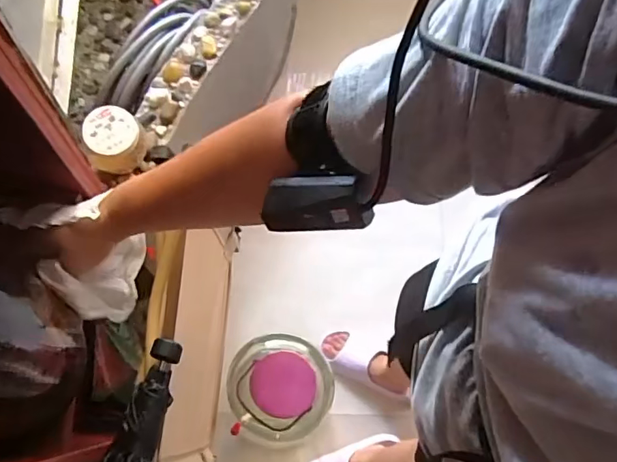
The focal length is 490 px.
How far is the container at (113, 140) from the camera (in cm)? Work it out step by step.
Edges: (112, 105), (112, 174)
True size ≈ 12.8 cm
Apparent size = 174 - 105 = 69 px
Distance from the camera = focal length · true size / apparent size = 490 · 12.8 / 69 = 90.9 cm
